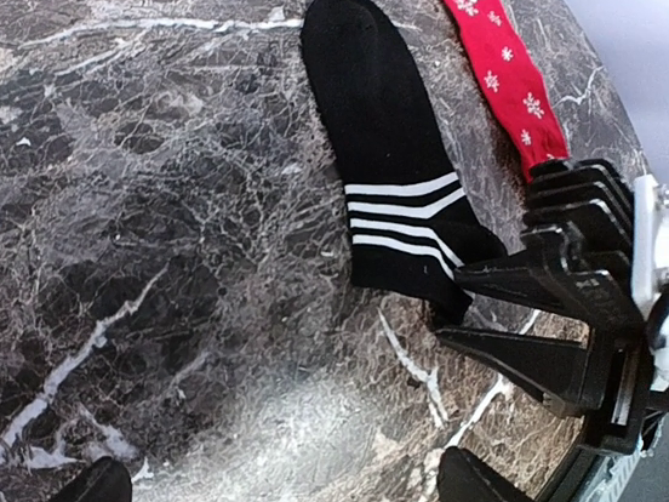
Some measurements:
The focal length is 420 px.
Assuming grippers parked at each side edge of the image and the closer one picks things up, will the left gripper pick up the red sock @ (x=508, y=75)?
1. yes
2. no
2

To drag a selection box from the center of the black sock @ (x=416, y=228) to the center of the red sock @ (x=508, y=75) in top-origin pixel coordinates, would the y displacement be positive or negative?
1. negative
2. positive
1

